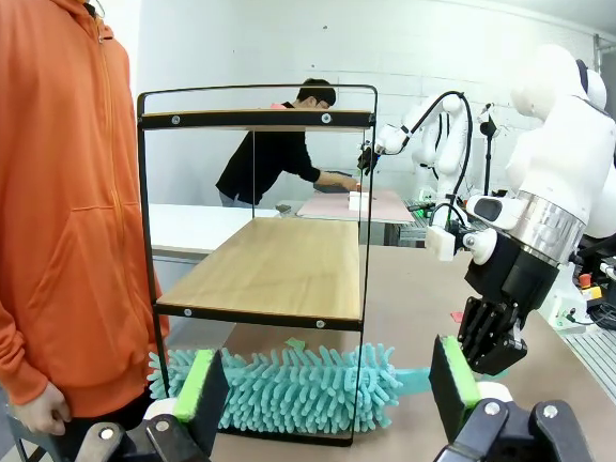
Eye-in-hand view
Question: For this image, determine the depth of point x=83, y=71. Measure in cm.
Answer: approx. 46.9 cm

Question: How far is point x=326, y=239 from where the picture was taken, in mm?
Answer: approx. 589 mm

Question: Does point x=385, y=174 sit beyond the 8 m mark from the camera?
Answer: no

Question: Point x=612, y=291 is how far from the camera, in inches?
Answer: approx. 40.0 in

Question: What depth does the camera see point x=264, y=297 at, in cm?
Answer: approx. 37.5 cm

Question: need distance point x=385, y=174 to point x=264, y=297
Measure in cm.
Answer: approx. 313.3 cm

